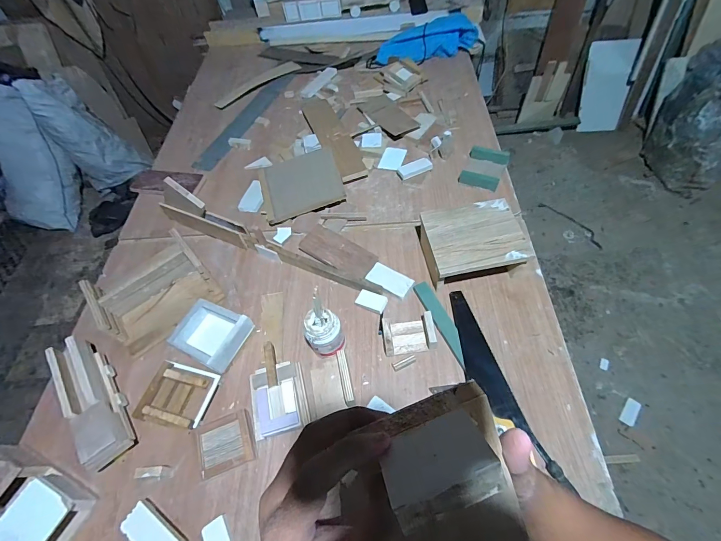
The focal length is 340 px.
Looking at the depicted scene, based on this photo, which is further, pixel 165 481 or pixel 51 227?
pixel 51 227

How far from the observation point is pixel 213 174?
1172 mm

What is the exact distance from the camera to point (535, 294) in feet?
2.711

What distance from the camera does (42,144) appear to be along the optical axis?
78.02 inches

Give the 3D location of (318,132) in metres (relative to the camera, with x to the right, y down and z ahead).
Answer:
(-0.143, -0.484, 1.230)

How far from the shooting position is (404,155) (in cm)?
114.2

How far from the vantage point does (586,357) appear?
144.5cm

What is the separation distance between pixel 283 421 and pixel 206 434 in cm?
16.3

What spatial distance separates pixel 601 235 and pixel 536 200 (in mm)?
400

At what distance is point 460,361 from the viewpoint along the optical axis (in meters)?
0.745

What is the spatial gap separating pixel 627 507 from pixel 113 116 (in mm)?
3311

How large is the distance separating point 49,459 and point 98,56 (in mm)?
2350

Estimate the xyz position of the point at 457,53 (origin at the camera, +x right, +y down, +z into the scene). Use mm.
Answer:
(404, -894, 1435)

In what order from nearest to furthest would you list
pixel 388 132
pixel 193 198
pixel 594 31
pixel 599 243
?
pixel 193 198
pixel 388 132
pixel 599 243
pixel 594 31

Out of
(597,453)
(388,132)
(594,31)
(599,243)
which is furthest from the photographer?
(594,31)

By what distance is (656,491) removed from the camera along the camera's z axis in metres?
1.150

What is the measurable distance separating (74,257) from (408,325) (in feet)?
7.056

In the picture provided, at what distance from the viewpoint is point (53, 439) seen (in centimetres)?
76.0

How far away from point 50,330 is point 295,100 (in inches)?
66.68

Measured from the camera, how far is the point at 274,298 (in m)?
0.891

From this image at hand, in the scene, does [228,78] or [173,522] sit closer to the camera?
[173,522]

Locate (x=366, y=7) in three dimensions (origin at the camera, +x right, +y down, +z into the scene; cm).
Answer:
(3.1, -116.5, 156.3)

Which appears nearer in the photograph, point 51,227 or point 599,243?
point 599,243
